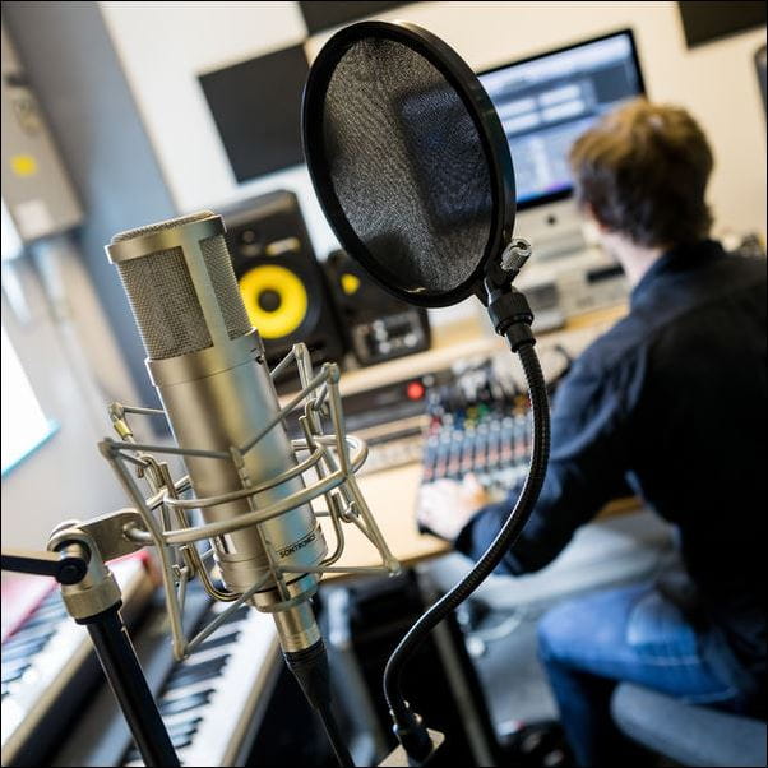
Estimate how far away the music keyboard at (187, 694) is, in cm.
152.4
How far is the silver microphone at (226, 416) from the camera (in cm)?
47.3
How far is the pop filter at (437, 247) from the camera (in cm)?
50.0
